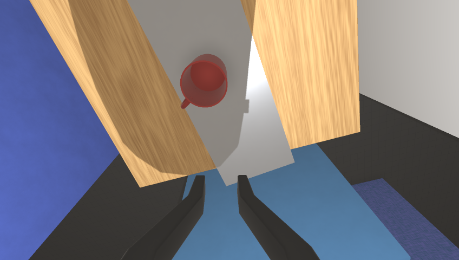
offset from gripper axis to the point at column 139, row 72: 18.8 centimeters left; 1.0 centimeters up
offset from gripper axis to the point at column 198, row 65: 5.2 centimeters left; 2.7 centimeters up
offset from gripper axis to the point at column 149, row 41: 15.5 centimeters left; 7.7 centimeters up
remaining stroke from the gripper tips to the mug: 40.4 centimeters
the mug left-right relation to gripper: left
